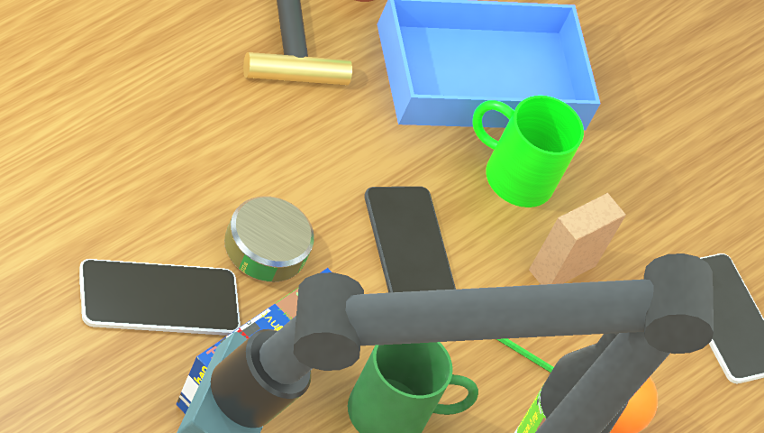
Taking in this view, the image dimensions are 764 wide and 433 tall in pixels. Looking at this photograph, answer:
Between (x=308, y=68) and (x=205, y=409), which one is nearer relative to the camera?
(x=205, y=409)

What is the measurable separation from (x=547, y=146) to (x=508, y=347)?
9.77 inches

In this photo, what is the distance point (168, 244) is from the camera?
3.024 metres

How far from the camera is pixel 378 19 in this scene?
3.272 meters

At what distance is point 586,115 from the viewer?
10.630ft

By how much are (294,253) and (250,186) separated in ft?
0.368

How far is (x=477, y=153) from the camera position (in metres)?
3.203

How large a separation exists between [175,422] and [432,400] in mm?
245

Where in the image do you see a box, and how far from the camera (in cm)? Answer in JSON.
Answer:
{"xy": [577, 241], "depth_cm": 305.5}

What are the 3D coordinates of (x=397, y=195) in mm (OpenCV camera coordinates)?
(16, -22, 3130)

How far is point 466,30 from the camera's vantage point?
3.294m

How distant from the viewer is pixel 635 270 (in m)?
3.172

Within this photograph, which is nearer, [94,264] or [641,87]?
[94,264]

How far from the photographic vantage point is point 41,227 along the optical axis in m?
2.993

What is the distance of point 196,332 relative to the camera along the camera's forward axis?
2.968 m

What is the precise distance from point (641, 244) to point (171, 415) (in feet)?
1.879

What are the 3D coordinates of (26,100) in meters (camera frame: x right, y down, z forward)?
(-0.357, -0.116, 3.077)
